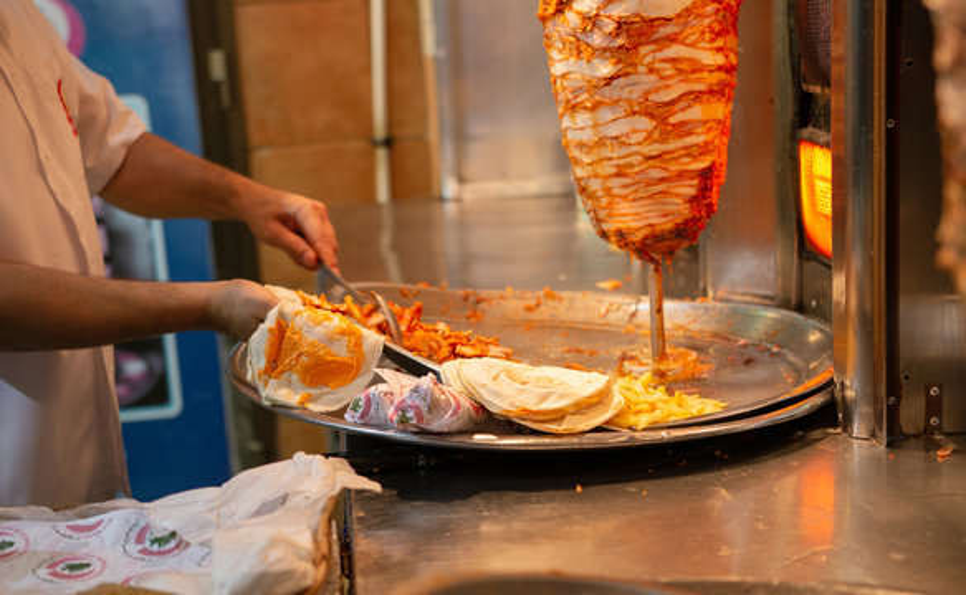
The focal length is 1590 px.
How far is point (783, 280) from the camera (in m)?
2.25
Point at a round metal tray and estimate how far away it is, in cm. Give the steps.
Pixel: (596, 337)
Edges: (234, 357), (829, 362)
Size in pixels = √((829 - 234)² + (362 - 357)²) = 595 px
Real size ≈ 81.4 cm
Distance = focal length × real size / size in pixels = 1590 × 81.4 / 595 = 217.5 cm
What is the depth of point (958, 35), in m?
1.11
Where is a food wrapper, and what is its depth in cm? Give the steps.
Pixel: (414, 405)
Edges: (353, 399), (485, 412)
Size in pixels = √((485 - 353)² + (412 - 399)²) = 133 px
Real size ≈ 14.5 cm
Distance = focal length × real size / size in pixels = 1590 × 14.5 / 133 = 173.3 cm
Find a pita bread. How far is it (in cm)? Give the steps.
Pixel: (526, 387)
Edges: (444, 377), (609, 394)
Size in pixels = √((609 - 444)² + (394 - 377)²) = 166 px
Real size ≈ 18.4 cm
Distance = focal length × real size / size in pixels = 1590 × 18.4 / 166 = 176.2 cm
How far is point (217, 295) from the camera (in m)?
1.97
